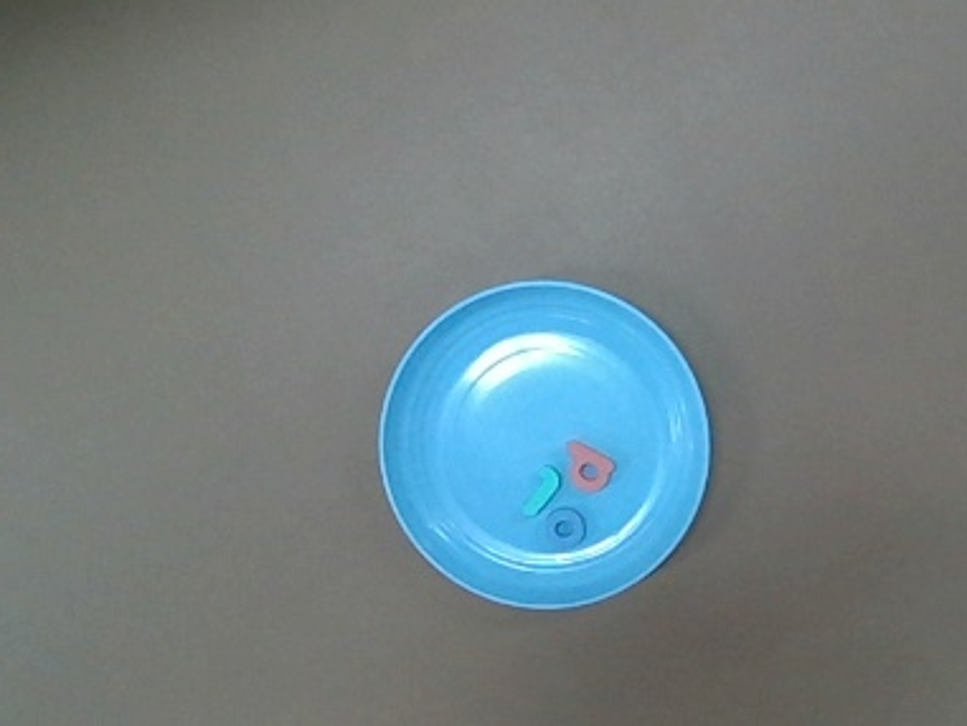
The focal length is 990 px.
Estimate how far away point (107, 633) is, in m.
0.62
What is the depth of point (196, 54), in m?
0.59
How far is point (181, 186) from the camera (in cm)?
59.9
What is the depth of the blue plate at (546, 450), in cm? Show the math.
Actual size ≈ 19.7 cm
Edges: (381, 445), (709, 445)
Apparent size = 709 − 381 = 328 px
Distance = focal length × actual size ÷ apparent size = 990 × 19.7 ÷ 328 = 59.5 cm
